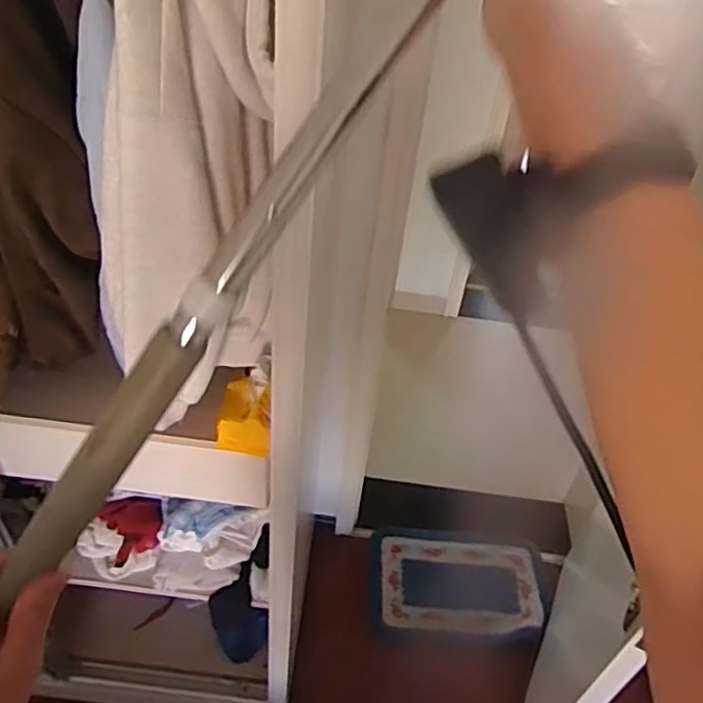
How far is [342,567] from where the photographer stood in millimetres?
2355

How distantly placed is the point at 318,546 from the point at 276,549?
1203mm

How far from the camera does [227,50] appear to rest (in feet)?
2.69

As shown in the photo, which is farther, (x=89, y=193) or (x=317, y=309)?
(x=317, y=309)

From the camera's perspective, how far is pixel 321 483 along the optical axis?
2293 mm

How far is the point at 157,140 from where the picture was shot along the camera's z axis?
2.637 ft

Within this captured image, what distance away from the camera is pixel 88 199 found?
95.5cm

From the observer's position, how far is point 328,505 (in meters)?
2.35

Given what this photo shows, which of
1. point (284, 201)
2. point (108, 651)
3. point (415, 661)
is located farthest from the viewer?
point (415, 661)

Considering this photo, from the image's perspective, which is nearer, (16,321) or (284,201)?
(284,201)

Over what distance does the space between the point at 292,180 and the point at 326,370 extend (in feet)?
5.31

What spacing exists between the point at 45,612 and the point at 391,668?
208.0 centimetres

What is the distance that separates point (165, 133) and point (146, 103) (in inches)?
1.65

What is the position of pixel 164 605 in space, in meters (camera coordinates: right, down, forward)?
(-0.597, 0.808, 2.080)

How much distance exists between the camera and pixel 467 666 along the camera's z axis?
219.1 cm

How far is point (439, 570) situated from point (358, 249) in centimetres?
128.4

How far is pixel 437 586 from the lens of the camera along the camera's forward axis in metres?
2.33

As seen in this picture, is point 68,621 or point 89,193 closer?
point 89,193

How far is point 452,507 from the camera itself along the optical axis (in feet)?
8.97

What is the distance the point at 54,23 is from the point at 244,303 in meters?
0.47

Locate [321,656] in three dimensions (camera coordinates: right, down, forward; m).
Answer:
(-0.102, 1.049, 2.243)

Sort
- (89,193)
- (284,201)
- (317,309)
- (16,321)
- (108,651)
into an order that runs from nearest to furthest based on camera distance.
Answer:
(284,201) < (89,193) < (16,321) < (317,309) < (108,651)

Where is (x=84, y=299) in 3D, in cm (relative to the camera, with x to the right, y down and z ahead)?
(-45.3, -8.9, 110.7)
